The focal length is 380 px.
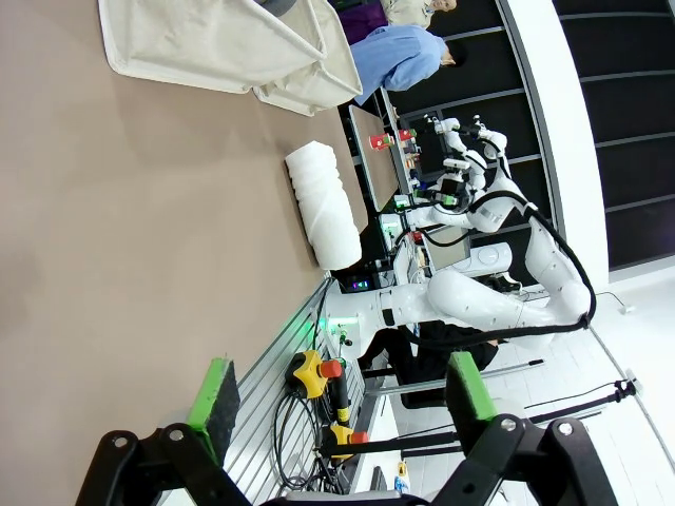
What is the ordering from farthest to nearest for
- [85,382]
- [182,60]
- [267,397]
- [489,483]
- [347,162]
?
1. [347,162]
2. [267,397]
3. [182,60]
4. [85,382]
5. [489,483]

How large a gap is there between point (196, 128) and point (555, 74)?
4.625m

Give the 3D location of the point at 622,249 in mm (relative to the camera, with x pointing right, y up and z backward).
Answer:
(3594, 124, -3864)

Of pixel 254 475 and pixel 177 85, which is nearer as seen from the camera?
pixel 177 85

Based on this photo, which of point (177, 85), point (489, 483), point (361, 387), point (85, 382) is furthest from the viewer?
point (361, 387)

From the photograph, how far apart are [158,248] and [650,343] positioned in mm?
3965

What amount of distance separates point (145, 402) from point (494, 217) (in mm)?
1077

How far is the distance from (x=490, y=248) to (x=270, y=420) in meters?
4.054

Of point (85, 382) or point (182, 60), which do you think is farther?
point (182, 60)

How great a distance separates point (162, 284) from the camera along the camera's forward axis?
12.06 inches

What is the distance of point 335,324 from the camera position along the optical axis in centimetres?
100.1

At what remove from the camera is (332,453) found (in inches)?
28.28

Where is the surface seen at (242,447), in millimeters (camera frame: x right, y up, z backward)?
(-157, -313, -570)

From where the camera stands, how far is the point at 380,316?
3.262 ft

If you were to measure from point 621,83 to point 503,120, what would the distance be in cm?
170.0

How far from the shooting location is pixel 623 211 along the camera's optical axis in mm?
3756

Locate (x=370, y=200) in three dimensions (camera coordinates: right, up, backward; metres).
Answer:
(0.182, 0.312, -2.024)

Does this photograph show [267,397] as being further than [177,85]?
Yes

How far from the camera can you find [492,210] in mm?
1088

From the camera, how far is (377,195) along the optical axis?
84.16 inches

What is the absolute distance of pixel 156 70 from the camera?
1.039ft

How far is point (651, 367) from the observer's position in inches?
93.67

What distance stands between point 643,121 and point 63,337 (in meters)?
5.376
